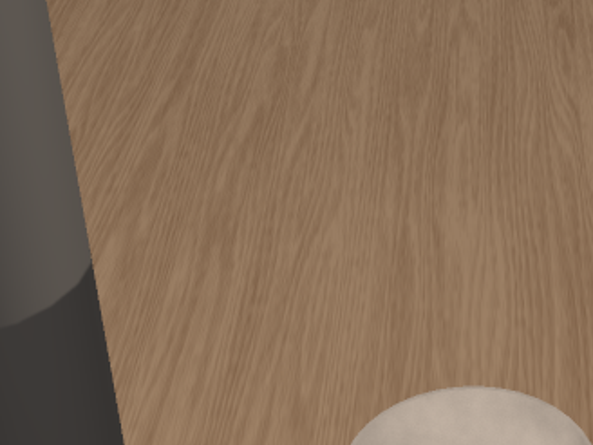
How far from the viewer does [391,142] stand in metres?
1.334

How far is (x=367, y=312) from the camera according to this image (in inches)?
43.83

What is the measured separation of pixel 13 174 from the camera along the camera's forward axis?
0.501 metres

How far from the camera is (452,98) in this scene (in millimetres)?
1394

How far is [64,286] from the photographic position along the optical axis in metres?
0.538
